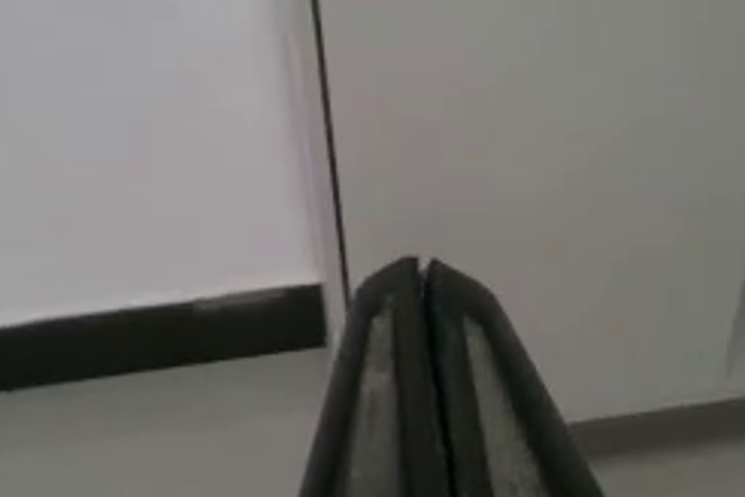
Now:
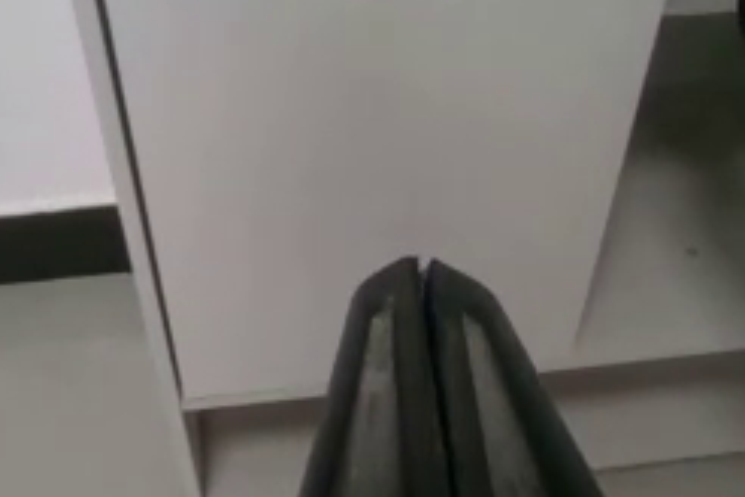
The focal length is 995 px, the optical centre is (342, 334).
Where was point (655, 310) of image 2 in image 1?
out of view
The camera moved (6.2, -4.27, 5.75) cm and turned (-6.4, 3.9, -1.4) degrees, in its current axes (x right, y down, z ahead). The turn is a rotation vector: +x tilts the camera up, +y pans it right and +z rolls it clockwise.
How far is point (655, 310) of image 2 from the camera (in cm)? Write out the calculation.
Match in image 1: out of view, so can't triangulate
Estimated depth: about 58.9 cm
